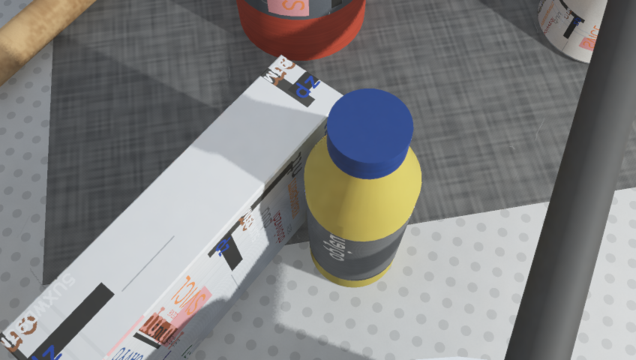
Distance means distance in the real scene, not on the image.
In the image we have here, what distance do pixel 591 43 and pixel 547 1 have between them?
41 millimetres

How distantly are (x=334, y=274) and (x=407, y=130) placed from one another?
0.12 meters

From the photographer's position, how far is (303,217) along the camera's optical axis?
30.8 cm

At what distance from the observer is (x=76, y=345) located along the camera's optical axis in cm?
20.2

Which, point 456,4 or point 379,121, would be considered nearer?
point 379,121

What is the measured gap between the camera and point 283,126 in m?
0.24

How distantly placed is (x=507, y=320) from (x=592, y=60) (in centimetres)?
14.2

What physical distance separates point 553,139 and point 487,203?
6.3cm

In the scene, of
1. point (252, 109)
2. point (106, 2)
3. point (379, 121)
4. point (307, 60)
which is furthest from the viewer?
point (106, 2)

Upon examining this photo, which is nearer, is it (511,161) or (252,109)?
(252,109)

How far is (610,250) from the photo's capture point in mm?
309

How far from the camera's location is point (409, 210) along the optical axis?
21.9cm

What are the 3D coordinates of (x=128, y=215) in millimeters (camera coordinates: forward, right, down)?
(223, -77, 15)

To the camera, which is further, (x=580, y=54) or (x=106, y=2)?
(x=106, y=2)

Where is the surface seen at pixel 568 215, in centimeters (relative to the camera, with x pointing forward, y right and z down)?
(20.7, 9.5, 1.4)

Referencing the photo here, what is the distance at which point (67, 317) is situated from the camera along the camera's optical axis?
0.21m

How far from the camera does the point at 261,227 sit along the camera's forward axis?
0.846 feet

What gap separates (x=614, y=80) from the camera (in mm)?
218

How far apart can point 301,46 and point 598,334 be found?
240mm

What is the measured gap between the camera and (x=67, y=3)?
363 mm

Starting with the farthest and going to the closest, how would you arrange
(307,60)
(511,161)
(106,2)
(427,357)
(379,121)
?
(106,2) > (307,60) > (511,161) > (427,357) > (379,121)

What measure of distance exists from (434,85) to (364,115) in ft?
0.59

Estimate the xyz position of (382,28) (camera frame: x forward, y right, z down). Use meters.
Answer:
(0.377, 0.045, -0.105)
